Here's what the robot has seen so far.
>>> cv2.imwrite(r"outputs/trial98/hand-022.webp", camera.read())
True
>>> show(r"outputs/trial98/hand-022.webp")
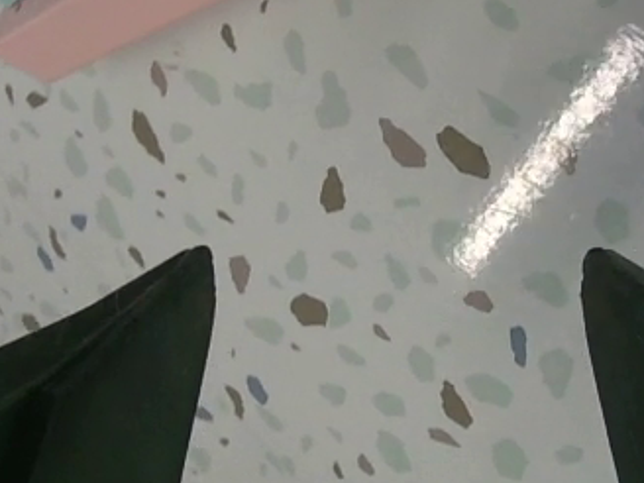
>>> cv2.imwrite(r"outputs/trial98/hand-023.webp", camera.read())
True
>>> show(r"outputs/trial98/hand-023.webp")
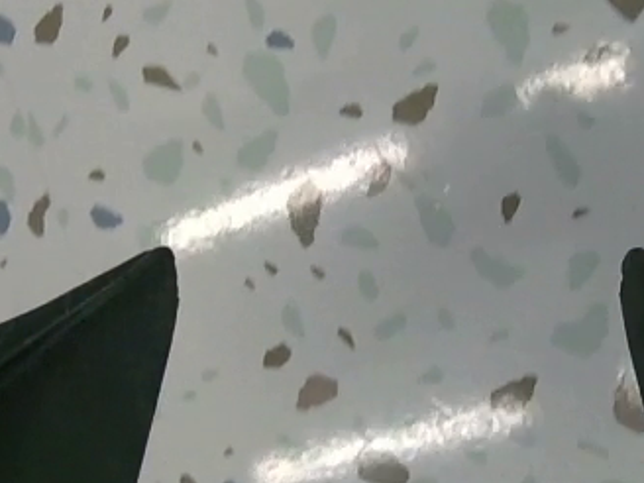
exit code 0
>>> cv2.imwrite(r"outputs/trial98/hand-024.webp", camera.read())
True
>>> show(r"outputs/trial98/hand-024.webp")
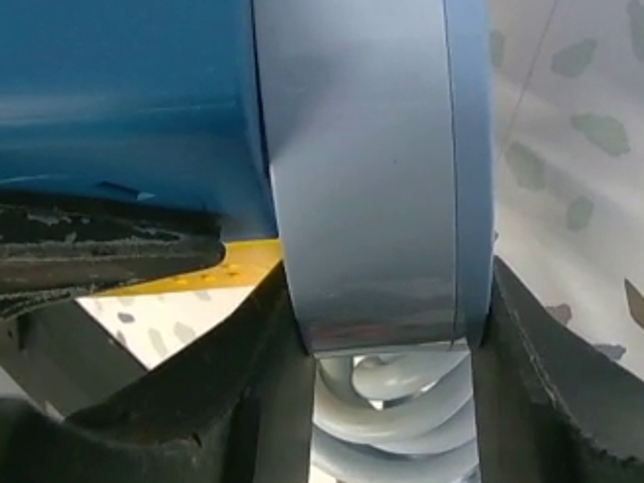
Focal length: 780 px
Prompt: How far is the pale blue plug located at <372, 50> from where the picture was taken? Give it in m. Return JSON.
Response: {"value_m": 0.090}

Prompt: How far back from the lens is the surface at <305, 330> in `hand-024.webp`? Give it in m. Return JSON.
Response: {"value_m": 0.116}

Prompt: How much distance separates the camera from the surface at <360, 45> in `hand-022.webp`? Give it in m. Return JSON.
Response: {"value_m": 0.243}

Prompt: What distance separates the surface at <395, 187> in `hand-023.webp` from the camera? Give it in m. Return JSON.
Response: {"value_m": 0.274}

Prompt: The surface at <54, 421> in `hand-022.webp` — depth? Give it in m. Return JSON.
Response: {"value_m": 0.085}

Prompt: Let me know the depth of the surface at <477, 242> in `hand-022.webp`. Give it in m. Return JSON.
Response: {"value_m": 0.250}

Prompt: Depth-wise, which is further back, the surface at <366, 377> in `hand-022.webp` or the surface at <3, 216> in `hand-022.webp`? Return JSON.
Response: {"value": "surface at <3, 216> in `hand-022.webp`"}

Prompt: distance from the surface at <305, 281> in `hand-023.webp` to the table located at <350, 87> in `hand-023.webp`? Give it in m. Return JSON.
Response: {"value_m": 0.076}

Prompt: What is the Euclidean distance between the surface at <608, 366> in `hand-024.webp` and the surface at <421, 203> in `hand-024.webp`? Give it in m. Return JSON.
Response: {"value_m": 0.030}

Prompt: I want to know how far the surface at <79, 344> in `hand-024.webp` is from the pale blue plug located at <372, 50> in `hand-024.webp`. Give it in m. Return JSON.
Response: {"value_m": 0.424}

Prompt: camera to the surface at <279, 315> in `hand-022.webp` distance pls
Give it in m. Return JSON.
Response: {"value_m": 0.336}

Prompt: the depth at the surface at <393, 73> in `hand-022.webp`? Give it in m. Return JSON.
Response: {"value_m": 0.240}

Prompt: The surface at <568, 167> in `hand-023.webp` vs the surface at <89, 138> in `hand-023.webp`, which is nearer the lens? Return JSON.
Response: {"value": "surface at <568, 167> in `hand-023.webp`"}

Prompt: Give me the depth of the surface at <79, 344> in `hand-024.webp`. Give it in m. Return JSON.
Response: {"value_m": 0.479}

